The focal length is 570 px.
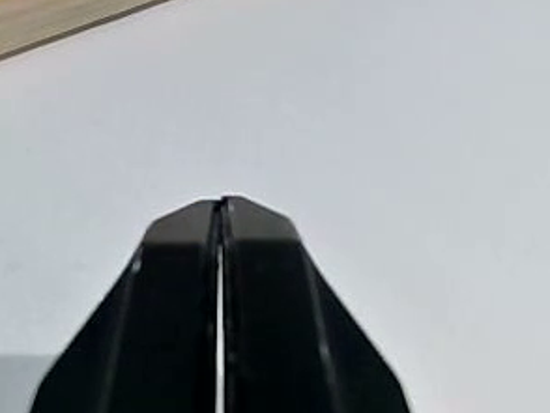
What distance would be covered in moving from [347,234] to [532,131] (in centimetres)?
6.6

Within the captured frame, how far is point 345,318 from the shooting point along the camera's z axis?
0.239 ft

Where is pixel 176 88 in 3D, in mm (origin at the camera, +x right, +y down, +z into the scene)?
(-26, -31, 147)

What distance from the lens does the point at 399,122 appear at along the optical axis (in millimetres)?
158

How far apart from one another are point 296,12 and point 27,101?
82 mm

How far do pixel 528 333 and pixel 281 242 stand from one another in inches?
3.28

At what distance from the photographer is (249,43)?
159 millimetres

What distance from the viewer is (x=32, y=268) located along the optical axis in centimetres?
12.0

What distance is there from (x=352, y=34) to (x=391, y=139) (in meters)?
0.036

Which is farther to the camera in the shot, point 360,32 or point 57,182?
point 360,32

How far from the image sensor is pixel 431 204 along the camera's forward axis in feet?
0.488

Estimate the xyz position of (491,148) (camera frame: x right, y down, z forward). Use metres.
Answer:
(0.058, -0.016, 0.160)

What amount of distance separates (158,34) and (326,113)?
0.169 feet

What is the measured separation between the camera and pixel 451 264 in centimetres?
14.2

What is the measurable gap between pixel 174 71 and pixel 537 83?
0.107 metres

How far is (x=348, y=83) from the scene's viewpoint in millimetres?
160

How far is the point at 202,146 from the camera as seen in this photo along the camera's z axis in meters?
0.142

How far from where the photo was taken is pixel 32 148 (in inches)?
5.19

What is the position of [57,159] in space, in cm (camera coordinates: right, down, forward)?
(-5.2, -1.1, 13.2)

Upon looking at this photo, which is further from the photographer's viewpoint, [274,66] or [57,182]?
[274,66]
